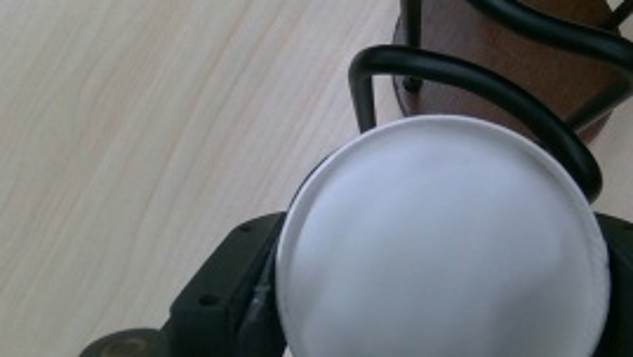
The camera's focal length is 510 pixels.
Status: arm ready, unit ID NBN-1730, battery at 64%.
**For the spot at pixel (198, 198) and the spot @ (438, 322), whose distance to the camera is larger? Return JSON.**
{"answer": "spot at pixel (198, 198)"}

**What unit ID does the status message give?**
The unit ID is NBN-1730.

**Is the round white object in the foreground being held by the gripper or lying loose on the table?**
It appears to be held between the black jaws of the gripper.

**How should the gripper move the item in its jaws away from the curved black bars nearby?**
Keep a gentle, steady grip and move it slowly clear of the bars so it doesn't snag or knock them.

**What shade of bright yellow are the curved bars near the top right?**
They're black, not yellow.

